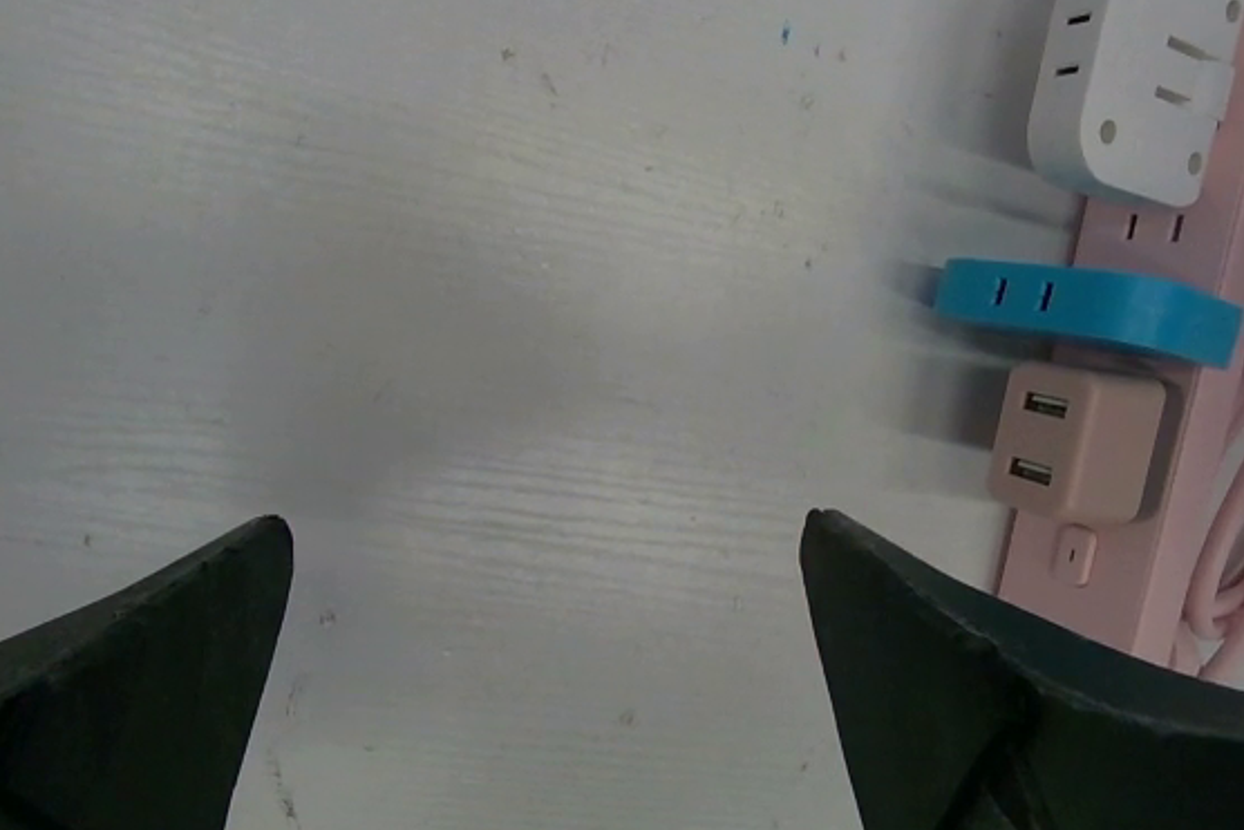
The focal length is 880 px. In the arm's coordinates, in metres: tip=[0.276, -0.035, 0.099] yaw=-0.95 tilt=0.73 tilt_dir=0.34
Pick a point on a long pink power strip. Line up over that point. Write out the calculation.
Long pink power strip: pixel (1106, 582)
Spot straight below the gripper: (481, 423)
Gap right in the picture ≈ 0.177 m
Gap up in the picture ≈ -0.049 m
Picture right, in the arm's axes = (cos(yaw), sin(yaw)) = (cos(-0.95), sin(-0.95)) = (0.582, -0.813)
Picture up, in the arm's axes = (-sin(yaw), cos(yaw)) = (0.813, 0.582)
Move = gap right * picture right + gap up * picture up = 0.177 * (0.582, -0.813) + (-0.049) * (0.813, 0.582) = (0.063, -0.172) m
Target = tip + move = (0.276, -0.035) + (0.063, -0.172) = (0.339, -0.207) m
Length of the move = sqrt(0.063^2 + (-0.172)^2) = 0.183 m
Lined up to begin with (within 0.02 m)? 0.183 >= 0.02, so no
